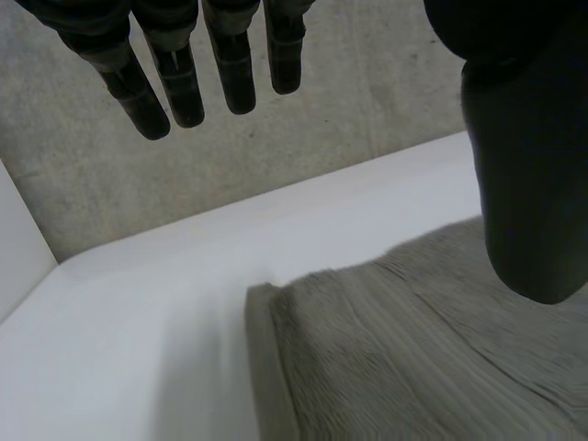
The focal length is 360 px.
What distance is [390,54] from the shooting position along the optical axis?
607 millimetres

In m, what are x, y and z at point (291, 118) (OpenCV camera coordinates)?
(-0.005, -0.174, 0.599)

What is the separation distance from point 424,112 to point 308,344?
0.54m

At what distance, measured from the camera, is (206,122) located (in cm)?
57.0

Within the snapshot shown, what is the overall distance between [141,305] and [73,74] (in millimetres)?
366

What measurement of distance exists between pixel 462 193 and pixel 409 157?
21.7 centimetres

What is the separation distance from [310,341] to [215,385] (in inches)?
2.72

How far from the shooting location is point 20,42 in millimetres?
488

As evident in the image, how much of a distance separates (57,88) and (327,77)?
0.41 m

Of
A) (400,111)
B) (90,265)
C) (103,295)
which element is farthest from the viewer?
(400,111)

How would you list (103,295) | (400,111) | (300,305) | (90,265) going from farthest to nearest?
(400,111)
(90,265)
(103,295)
(300,305)

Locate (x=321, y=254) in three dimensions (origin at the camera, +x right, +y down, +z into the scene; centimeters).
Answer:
(2.6, 3.1, 36.1)

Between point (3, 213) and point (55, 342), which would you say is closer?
point (55, 342)

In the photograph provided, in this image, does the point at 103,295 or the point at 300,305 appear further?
the point at 103,295

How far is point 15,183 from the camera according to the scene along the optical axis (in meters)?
0.53

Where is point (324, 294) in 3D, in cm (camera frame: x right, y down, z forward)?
(2.4, 5.8, 29.5)

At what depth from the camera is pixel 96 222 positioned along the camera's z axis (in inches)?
22.65

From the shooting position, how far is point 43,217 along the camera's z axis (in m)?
0.56

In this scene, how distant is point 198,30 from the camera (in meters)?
0.53

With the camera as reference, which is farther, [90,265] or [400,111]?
[400,111]

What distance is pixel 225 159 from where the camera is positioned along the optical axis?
1.947ft

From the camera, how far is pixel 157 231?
57.5 cm

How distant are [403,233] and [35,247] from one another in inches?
20.12
